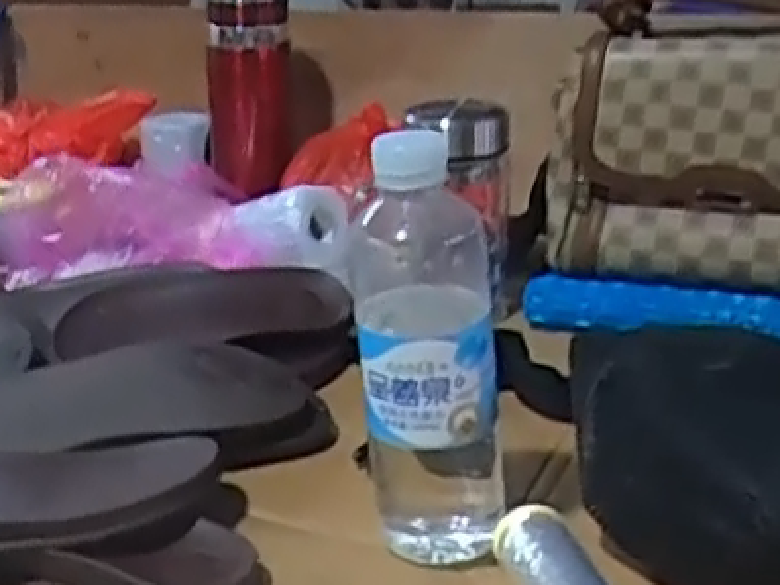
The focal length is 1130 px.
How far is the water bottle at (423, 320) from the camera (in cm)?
53.0
